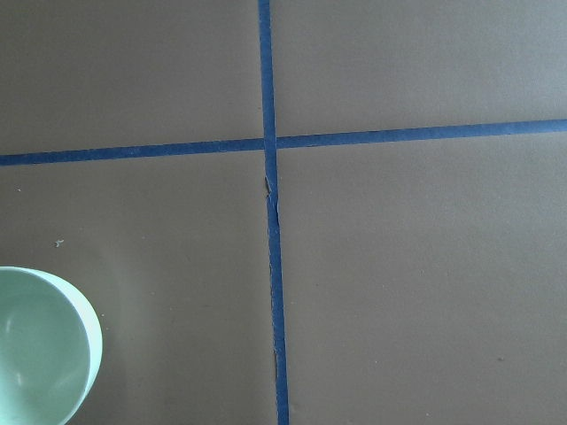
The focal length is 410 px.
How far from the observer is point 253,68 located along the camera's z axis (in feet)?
1.164

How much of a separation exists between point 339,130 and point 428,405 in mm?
246

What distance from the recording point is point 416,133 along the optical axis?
1.140 ft

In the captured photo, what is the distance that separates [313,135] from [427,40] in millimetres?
125

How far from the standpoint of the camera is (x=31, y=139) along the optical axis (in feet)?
1.202

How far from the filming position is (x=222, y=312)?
1.174 ft

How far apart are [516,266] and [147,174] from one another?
32.6 centimetres

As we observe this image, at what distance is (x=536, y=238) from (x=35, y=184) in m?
0.437

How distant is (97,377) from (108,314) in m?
0.058

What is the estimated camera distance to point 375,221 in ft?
1.148

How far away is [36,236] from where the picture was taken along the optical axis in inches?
14.46

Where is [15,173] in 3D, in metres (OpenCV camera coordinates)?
(-0.242, -0.034, 0.367)

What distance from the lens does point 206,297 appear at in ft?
1.176

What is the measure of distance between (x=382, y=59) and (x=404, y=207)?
127mm

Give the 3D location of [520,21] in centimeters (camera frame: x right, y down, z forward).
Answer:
(19.8, -15.9, 34.2)

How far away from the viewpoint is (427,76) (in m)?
0.347

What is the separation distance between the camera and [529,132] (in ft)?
1.122

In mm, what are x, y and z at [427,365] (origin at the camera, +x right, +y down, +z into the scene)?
(121, 131, 348)
